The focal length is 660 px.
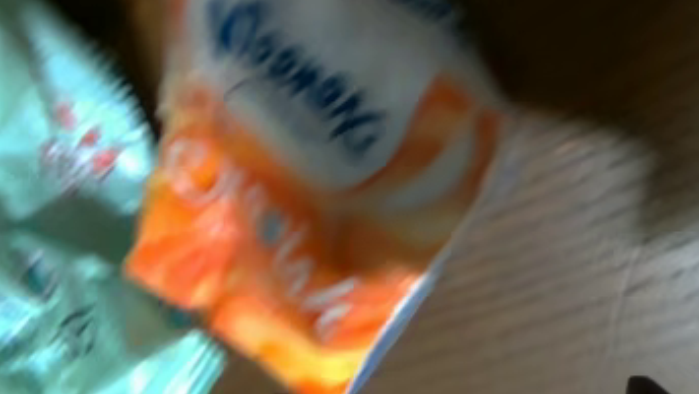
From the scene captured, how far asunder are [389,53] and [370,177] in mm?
16

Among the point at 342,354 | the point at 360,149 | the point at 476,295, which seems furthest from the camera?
the point at 476,295

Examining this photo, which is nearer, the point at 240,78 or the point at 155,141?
the point at 240,78

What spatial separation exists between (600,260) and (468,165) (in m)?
0.05

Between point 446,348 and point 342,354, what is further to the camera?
point 446,348

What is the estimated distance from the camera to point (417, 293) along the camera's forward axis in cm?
10.0

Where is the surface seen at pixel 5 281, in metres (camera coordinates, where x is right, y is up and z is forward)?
(-0.063, -0.016, 0.131)

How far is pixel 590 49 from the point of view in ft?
0.33

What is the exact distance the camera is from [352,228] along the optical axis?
0.301ft

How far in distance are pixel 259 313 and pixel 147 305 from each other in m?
0.03

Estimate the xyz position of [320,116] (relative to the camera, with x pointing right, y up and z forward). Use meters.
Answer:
(-0.003, 0.010, 0.085)

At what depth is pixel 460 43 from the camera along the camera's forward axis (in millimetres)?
86

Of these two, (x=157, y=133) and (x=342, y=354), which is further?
(x=157, y=133)

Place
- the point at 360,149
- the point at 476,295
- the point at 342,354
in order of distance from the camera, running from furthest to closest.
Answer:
the point at 476,295
the point at 342,354
the point at 360,149

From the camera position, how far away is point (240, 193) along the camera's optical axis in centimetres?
10.6

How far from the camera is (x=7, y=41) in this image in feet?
0.35

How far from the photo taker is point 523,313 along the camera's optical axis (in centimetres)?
12.8

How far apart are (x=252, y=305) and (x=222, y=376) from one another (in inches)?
2.90

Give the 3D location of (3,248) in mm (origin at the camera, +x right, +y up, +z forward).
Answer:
(-63, -10, 132)

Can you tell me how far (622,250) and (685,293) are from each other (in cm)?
1.4

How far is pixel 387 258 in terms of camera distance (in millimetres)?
92

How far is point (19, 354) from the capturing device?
13.5cm

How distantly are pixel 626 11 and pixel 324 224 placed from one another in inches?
2.17
